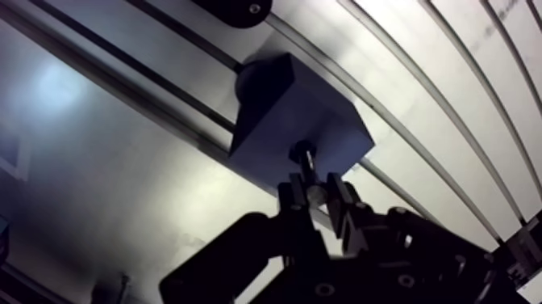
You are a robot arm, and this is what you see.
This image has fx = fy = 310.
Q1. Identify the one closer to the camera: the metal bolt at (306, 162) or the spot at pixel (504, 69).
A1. The metal bolt at (306, 162)

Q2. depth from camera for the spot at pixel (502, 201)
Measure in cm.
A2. 32.3 centimetres

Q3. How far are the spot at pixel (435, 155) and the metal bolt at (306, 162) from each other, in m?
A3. 0.181 metres

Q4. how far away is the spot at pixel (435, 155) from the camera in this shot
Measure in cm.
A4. 28.8 centimetres

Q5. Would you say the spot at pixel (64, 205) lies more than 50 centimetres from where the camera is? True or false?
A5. False

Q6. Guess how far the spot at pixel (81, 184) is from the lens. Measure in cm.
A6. 31.5 centimetres

